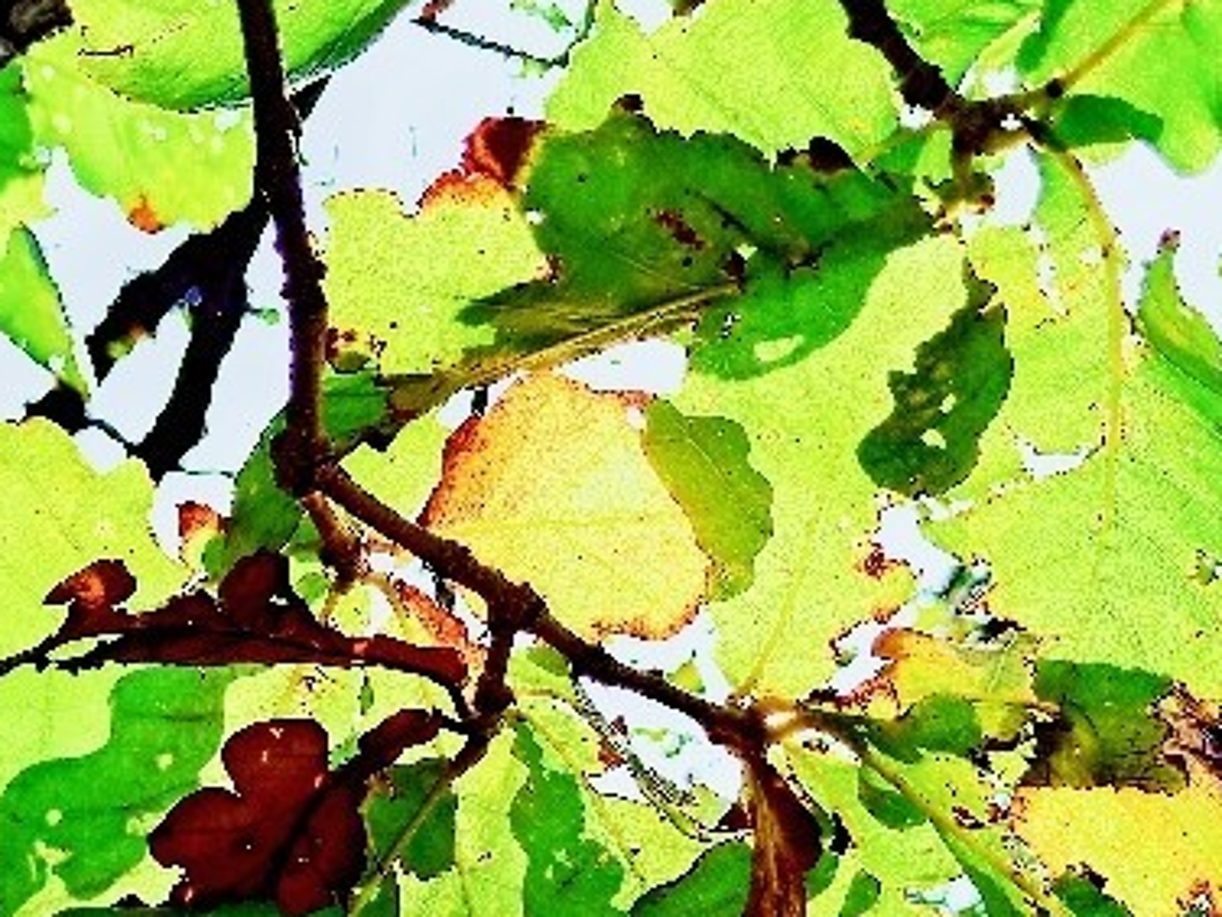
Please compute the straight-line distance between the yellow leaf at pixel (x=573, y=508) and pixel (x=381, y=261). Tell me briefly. roughly 7cm
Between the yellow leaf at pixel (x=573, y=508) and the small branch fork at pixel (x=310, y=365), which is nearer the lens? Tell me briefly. The small branch fork.
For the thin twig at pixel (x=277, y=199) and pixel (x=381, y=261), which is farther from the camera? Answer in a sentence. Pixel (x=381, y=261) is farther.
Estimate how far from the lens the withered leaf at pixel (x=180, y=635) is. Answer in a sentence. It's roughly 49cm from the lens.
